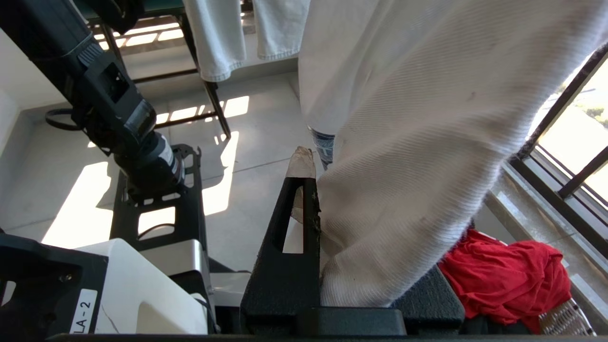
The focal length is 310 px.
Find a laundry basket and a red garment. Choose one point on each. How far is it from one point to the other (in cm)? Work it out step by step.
Laundry basket: at (565, 322), depth ~ 56.1 cm
Red garment: at (508, 273), depth ~ 55.7 cm
Difference across the image ~ 14.3 cm
Depth difference = 56.1 - 55.7 = 0.4 cm
Total distance = sqrt(difference across the image**2 + depth difference**2) = sqrt(14.3**2 + 0.4**2) = 14.3 cm
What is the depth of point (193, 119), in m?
1.32
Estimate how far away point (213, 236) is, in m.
0.97
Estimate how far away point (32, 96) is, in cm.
133.7
